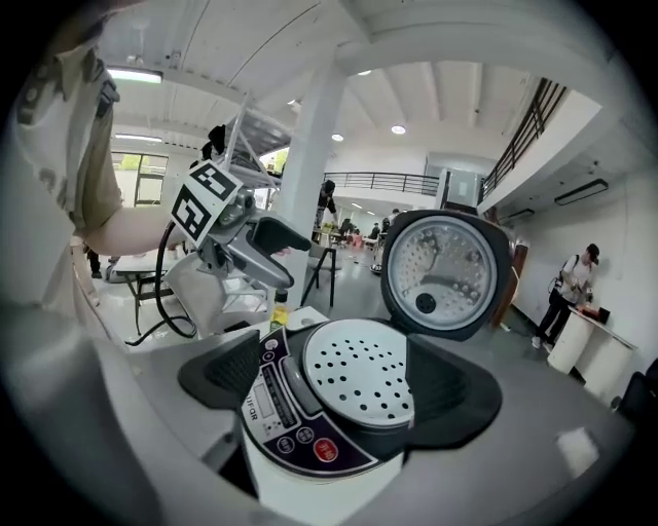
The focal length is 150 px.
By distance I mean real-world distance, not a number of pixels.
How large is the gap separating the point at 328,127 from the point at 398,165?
5491 mm

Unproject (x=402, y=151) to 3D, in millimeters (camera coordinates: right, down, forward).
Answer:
(2630, -4150, 4954)

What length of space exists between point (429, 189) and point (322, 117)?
5.324 metres

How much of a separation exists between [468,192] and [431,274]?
234.93 inches

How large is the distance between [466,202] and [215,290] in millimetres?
6295

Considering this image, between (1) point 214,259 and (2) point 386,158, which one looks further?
(2) point 386,158

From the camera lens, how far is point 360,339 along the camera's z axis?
1.108 ft

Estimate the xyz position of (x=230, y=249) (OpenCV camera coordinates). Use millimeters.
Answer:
(-120, -12, 160)

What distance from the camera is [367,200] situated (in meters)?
6.230

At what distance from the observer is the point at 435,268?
0.943ft

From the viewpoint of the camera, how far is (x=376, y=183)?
5900mm

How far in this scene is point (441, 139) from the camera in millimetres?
3934

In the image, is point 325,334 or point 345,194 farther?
point 345,194

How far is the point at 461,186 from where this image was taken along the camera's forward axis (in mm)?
4018

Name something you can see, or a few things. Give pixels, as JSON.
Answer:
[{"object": "cooker", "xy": [339, 411]}]

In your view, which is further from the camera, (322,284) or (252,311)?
(322,284)

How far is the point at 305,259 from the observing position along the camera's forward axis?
133.6 centimetres

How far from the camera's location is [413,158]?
481.5cm
